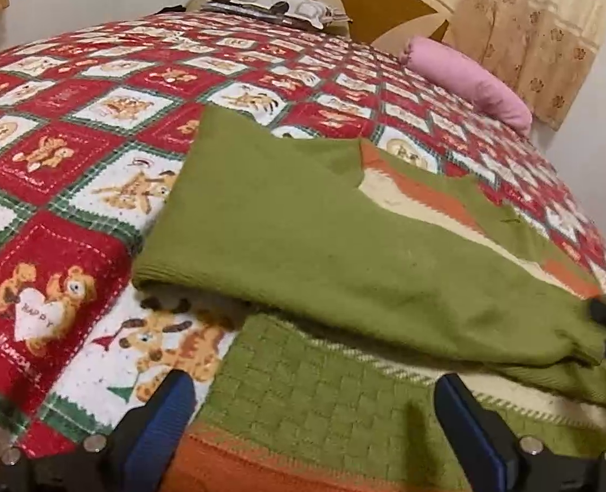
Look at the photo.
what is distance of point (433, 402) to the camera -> 10.6 centimeters.
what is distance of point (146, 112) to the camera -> 22.5 centimeters.
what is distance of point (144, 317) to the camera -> 10.8 centimeters.
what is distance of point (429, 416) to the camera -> 10.1 centimeters.
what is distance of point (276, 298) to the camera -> 11.1 centimeters.
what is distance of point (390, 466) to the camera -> 8.4 centimeters.
